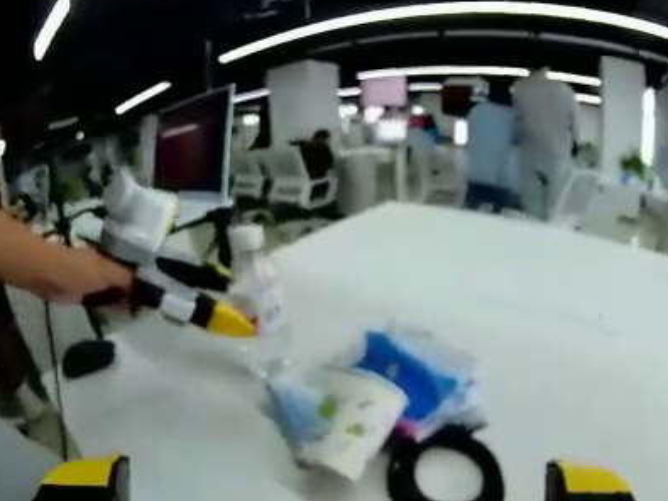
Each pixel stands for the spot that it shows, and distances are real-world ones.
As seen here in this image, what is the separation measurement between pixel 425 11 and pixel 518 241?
13.001 ft

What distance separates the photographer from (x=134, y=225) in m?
0.298

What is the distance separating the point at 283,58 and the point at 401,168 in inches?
132.44

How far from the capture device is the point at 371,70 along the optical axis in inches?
222.59

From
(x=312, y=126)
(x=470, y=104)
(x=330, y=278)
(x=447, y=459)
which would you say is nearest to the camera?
(x=447, y=459)

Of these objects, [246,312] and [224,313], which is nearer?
[224,313]

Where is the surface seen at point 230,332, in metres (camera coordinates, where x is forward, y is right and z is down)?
(0.336, -0.102, 0.079)

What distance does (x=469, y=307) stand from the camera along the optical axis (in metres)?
0.539

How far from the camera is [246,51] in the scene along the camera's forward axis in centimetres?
502.7

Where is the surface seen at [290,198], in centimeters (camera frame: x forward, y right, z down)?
(330.7, -40.4, -48.5)

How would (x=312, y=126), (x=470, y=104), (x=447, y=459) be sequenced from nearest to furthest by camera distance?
(x=447, y=459) < (x=470, y=104) < (x=312, y=126)

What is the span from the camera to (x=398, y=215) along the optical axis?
111.4 cm

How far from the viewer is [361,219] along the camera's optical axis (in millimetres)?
1088

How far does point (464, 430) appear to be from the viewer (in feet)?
0.942

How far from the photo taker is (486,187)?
2.589m

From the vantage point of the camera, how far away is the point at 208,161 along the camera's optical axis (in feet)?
2.285

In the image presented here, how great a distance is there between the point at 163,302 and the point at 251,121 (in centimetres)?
575.7

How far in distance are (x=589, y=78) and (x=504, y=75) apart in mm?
1426

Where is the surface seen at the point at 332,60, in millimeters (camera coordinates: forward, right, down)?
(5752, -20, -3413)

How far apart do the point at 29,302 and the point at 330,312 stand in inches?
62.88

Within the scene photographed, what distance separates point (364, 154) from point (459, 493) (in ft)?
12.069

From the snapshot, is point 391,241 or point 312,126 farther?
point 312,126

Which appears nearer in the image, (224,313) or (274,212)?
(224,313)
